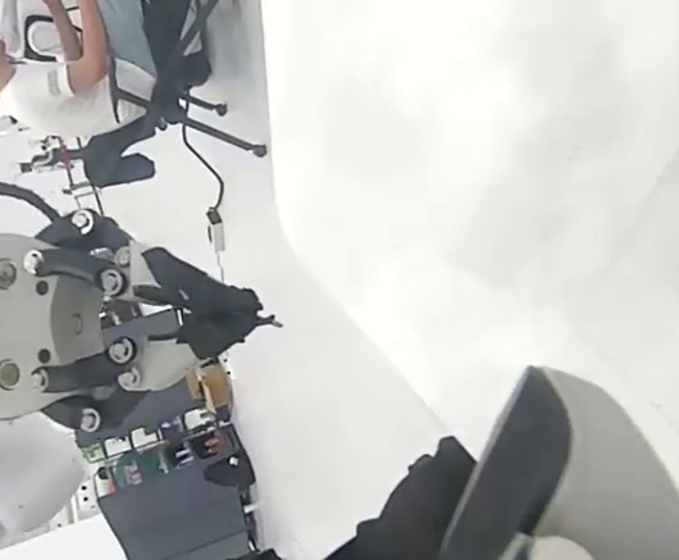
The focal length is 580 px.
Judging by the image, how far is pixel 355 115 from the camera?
1.268ft

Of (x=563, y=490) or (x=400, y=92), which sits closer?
(x=563, y=490)

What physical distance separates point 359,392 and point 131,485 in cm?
326.3

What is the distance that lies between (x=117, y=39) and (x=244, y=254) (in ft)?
4.977

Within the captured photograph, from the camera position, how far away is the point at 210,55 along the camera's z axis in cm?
283.9

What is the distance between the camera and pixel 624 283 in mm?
236

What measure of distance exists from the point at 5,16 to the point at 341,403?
220.3 centimetres

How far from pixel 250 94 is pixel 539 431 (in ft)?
8.649

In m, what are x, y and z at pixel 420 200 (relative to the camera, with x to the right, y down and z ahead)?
(0.039, -0.040, 0.340)

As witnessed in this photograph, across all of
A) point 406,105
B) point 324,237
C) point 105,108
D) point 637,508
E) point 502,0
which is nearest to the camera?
point 637,508

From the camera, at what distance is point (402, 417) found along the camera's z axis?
2.108 meters

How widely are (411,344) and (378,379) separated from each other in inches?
73.41

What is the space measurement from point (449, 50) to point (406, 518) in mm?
682

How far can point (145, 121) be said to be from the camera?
7.862ft

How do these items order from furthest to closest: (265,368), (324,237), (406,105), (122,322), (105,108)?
(265,368) > (105,108) > (324,237) > (406,105) > (122,322)

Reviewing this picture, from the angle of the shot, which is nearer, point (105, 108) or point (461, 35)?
point (461, 35)

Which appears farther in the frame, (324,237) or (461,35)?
(324,237)

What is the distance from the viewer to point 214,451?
193.28 inches

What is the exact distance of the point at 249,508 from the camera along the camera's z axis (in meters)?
5.059

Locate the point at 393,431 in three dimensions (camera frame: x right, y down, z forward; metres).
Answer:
(0.187, 0.590, 2.212)

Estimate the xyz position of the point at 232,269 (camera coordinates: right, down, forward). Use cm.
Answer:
(-75.6, -4.8, 386.3)

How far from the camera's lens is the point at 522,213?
27.3cm

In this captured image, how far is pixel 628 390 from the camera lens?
244 millimetres
